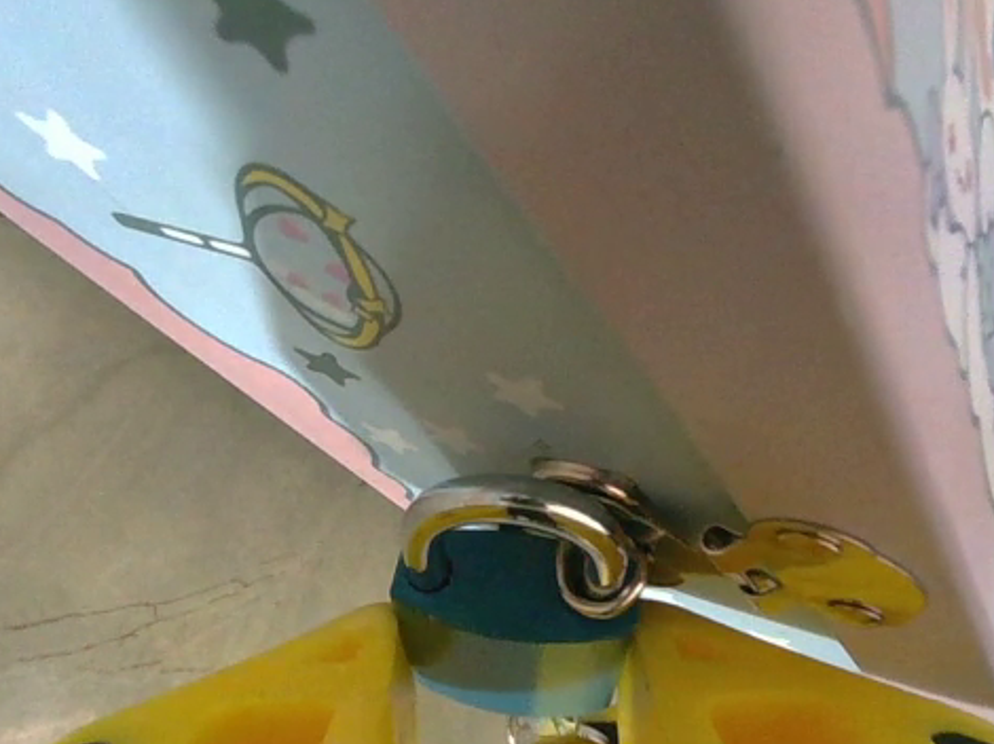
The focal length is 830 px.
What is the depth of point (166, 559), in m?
0.109
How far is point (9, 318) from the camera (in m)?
0.093
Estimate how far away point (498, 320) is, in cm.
6.2
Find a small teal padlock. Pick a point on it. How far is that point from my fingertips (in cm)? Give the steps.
Where the fingertips would meet: at (517, 652), depth ~ 9.3 cm
Small teal padlock: at (519, 578), depth ~ 8.2 cm
Ahead = object depth - fingertip depth = 8.2 - 9.3 = -1.1 cm
Right of the fingertips ~ 0.0 cm
Down from the fingertips ~ -1.2 cm
Straight-line distance = sqrt(ahead**2 + right**2 + down**2) = sqrt((-1.1)**2 + 0.0**2 + (-1.2)**2) = 1.6 cm
